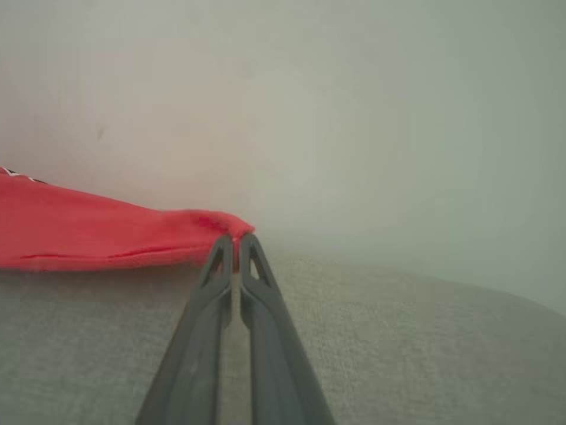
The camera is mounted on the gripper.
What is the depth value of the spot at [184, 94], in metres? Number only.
0.275
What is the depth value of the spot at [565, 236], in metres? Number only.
0.363
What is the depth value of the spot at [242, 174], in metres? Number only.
0.315
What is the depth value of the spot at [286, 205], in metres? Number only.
0.336
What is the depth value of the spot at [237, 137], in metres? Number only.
0.296
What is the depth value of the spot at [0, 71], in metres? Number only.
0.252
